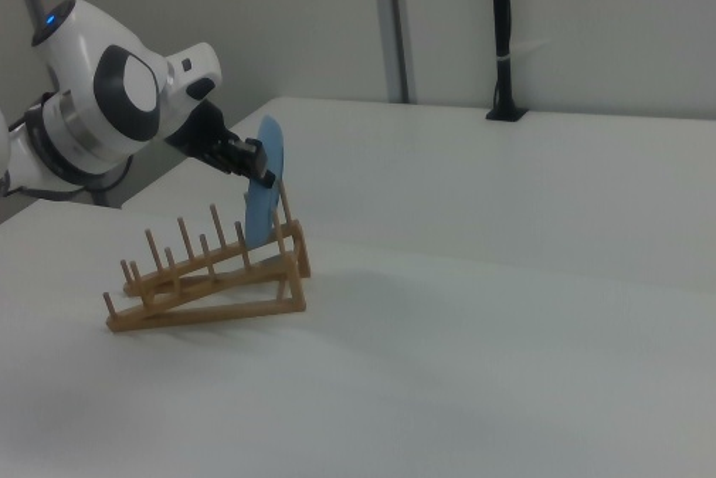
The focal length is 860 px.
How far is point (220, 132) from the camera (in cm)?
108.4
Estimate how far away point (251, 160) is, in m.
1.105
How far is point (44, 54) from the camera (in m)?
0.928
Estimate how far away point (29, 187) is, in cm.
93.5
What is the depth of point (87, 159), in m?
0.931
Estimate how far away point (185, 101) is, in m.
1.022
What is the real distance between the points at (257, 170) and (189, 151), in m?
0.096
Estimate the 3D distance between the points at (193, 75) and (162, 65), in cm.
3.8
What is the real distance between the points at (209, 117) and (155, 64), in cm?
9.6
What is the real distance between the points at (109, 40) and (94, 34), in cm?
1.9
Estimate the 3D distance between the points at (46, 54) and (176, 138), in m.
0.184
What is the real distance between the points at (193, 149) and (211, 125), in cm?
3.9
